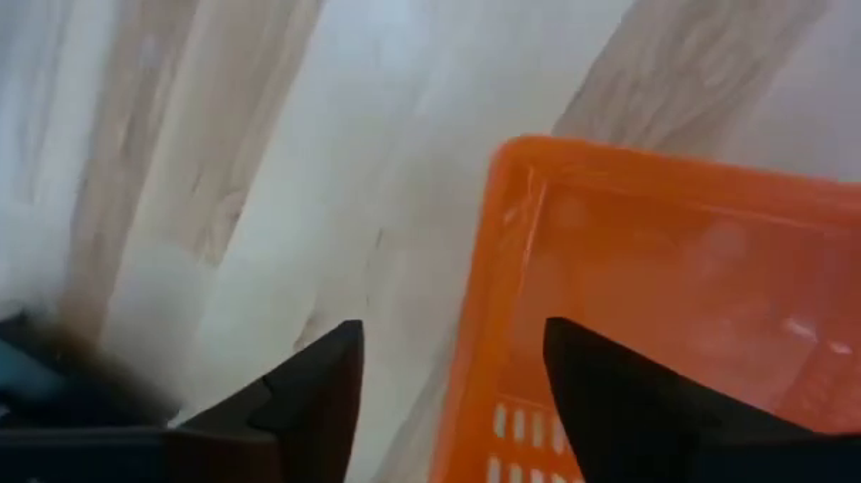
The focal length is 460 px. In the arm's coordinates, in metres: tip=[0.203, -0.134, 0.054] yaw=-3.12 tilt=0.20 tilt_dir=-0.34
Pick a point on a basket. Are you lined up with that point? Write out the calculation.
Basket: pixel (692, 256)
Spot straight below the gripper: (473, 257)
Offset right in the image: about 0.077 m
Offset up in the image: about 0.005 m
Image right, in the arm's axes = (cos(yaw), sin(yaw)) = (cos(-3.12), sin(-3.12)) = (-1.000, -0.022)
Image up, in the arm's axes = (-sin(yaw), cos(yaw)) = (0.022, -1.000)
Move = offset right * image right + offset up * image up = 0.077 * (-1.000, -0.022) + 0.005 * (0.022, -1.000) = (-0.077, -0.007) m
Target = tip + move = (0.203, -0.134) + (-0.077, -0.007) = (0.126, -0.141) m
Distance to move = sqrt((-0.077)^2 + (-0.007)^2) = 0.077 m
Lined up (within 0.02 m)? 0.077 >= 0.02, so no
